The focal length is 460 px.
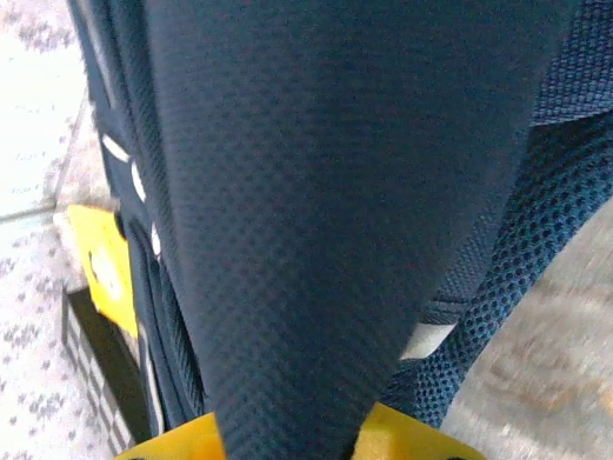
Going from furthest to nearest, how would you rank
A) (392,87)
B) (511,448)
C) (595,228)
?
(511,448)
(595,228)
(392,87)

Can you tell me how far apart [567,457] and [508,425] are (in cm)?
2.3

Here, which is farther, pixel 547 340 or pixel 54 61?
pixel 54 61

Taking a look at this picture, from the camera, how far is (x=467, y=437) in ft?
0.696

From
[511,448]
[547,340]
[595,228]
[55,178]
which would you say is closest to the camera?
[595,228]

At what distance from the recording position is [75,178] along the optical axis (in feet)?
1.894

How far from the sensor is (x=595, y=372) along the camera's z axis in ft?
0.530

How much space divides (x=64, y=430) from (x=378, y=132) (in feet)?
2.643

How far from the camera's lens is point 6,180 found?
629 millimetres

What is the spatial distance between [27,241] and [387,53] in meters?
0.843

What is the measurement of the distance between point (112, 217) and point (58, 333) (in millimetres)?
381

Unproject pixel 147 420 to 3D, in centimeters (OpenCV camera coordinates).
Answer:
(-19.7, 23.6, 55.8)

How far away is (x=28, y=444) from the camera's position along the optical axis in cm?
65.9

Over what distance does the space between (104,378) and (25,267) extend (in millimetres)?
290

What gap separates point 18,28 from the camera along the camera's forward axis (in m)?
0.387

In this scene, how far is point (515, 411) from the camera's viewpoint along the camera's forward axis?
19.0 cm

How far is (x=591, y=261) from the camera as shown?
0.154 m

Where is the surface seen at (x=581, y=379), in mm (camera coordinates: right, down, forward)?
(99, 54, 166)

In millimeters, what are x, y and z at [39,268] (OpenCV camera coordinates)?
(-445, 65, 746)

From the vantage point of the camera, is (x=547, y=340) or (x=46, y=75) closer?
(x=547, y=340)

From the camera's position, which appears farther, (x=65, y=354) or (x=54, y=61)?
(x=65, y=354)

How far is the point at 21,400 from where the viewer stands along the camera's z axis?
67.2 centimetres

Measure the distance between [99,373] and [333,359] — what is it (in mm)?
619
